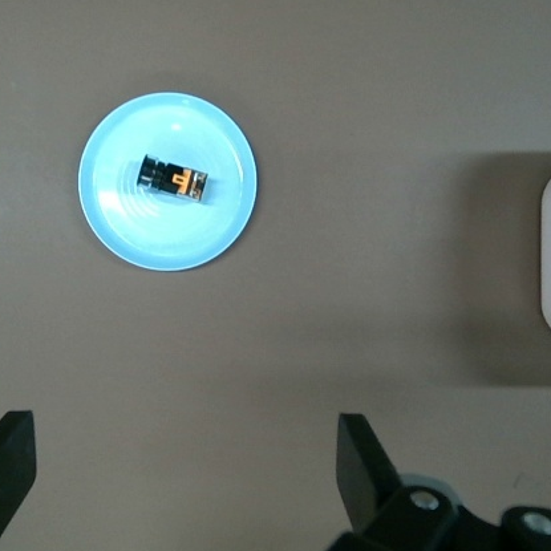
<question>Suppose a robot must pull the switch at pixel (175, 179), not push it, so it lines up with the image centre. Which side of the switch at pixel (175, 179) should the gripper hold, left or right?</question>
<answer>Right.</answer>
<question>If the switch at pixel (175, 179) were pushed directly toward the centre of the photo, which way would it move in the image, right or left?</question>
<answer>Right.</answer>
